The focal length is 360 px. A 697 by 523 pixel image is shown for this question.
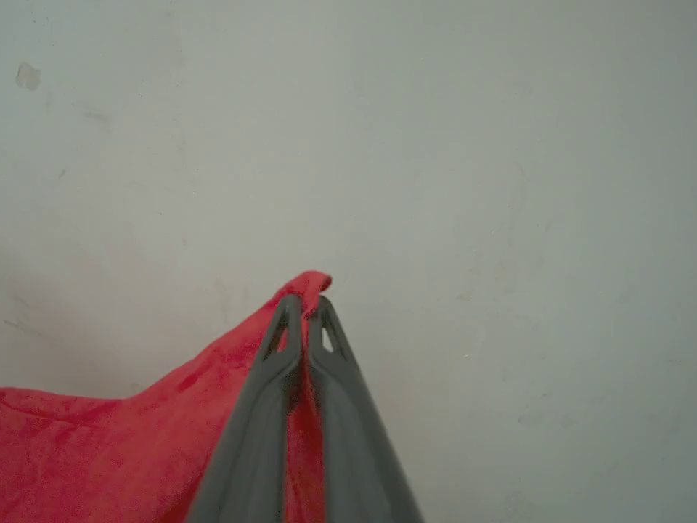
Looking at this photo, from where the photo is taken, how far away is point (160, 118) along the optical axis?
0.220 metres

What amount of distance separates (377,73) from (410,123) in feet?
0.127

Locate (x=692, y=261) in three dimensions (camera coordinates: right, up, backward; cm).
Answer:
(28.5, 0.0, -32.0)

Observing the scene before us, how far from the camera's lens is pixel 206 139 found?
22.9 centimetres

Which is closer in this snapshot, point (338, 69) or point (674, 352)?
point (338, 69)

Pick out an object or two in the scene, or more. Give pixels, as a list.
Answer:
- garment [26, 450]

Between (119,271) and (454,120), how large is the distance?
0.263 meters

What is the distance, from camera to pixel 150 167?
0.229 meters

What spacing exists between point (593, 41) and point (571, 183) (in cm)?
9.3

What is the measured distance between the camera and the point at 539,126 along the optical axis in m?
0.259

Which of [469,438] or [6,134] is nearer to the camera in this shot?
[6,134]

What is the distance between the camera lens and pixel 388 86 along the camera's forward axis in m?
0.236

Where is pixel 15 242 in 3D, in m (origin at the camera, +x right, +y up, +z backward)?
(-0.242, 0.014, -0.230)

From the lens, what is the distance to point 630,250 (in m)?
0.307

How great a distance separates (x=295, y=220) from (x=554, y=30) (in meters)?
0.209

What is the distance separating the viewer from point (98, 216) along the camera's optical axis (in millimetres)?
234

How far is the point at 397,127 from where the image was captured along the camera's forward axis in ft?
0.806

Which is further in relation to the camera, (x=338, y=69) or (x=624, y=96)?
(x=624, y=96)
